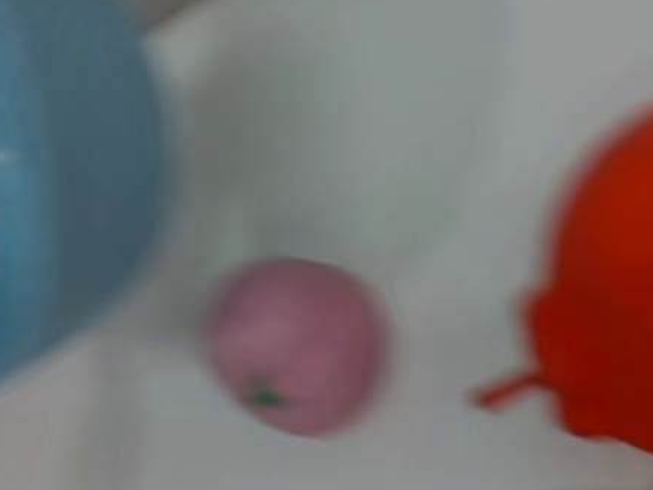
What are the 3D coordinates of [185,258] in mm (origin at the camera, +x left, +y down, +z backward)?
(69, 6, -447)

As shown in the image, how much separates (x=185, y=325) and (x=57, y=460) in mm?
123

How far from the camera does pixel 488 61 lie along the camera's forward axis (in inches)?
12.59

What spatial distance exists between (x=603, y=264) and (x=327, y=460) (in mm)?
164

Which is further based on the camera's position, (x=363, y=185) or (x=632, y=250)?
(x=363, y=185)

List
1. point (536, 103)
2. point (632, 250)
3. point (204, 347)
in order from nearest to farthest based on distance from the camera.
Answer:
1. point (632, 250)
2. point (536, 103)
3. point (204, 347)

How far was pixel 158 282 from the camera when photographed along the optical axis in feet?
1.509

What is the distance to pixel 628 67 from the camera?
273 millimetres

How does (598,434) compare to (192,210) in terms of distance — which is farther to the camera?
(192,210)

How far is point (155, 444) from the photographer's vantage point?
425mm

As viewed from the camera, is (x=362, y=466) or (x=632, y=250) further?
(x=362, y=466)

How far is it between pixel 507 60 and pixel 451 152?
38 millimetres

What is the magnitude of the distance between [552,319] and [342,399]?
10.6 cm

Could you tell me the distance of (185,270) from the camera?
44.4cm

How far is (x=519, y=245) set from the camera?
290 mm

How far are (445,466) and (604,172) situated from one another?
12.4cm

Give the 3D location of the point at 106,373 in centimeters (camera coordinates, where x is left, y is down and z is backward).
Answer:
(11.2, 6.5, -47.7)

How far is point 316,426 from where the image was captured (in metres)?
0.316

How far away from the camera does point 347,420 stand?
0.314 metres

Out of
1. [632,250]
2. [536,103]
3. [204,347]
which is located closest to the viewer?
[632,250]

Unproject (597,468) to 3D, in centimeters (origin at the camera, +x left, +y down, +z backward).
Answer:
(-7.6, 6.3, -25.2)

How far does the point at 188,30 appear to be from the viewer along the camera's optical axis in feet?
1.647

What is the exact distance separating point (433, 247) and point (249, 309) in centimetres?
6.8
